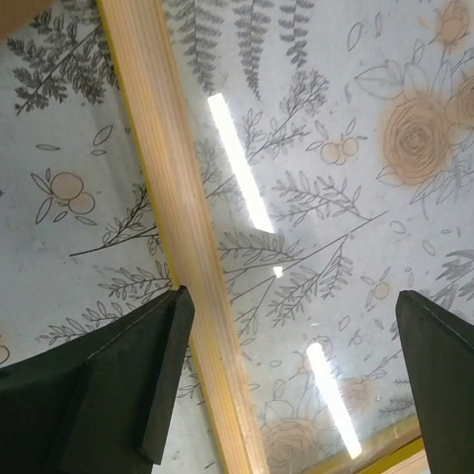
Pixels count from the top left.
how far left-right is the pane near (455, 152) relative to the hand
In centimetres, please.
Right: 8.2 cm.
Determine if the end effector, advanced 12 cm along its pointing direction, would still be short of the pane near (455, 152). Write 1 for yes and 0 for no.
0
